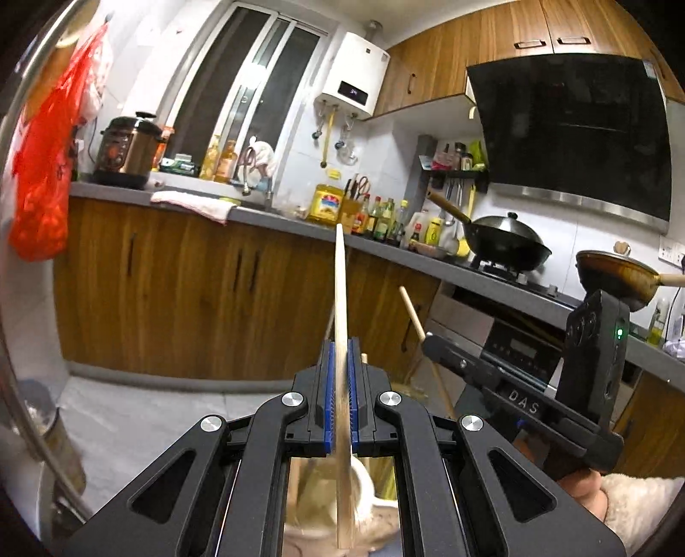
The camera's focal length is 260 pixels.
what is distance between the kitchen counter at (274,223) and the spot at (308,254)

~19.1 cm

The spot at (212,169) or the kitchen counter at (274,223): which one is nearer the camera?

the kitchen counter at (274,223)

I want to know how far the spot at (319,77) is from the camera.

~124.0 cm

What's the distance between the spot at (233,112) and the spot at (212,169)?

~42.2 cm

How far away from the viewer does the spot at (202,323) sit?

~86.8 cm

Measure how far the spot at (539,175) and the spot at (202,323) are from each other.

~145.8 cm

